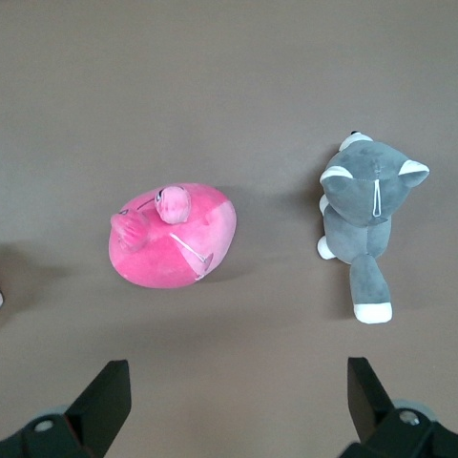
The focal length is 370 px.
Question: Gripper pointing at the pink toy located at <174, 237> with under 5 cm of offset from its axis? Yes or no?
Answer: No.

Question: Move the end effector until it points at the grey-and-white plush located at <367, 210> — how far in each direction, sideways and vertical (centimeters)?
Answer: Just 14.9 cm to the right and 4.9 cm up.

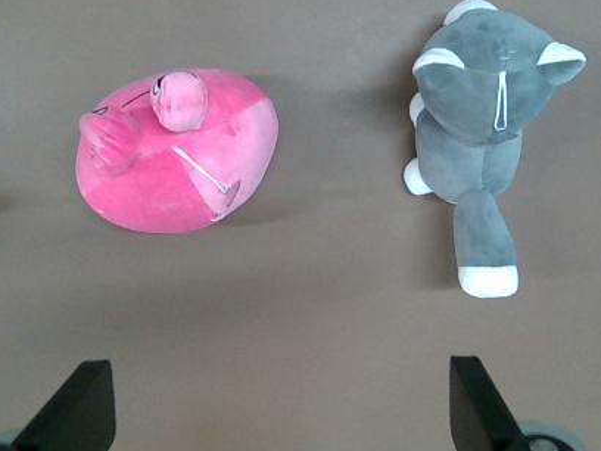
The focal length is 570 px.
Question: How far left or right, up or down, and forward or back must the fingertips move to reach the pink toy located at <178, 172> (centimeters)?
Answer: Looks like 10.2 cm to the left, 1.5 cm up and 30.8 cm forward.

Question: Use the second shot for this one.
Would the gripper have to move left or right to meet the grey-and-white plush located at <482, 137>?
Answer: Hmm, right.

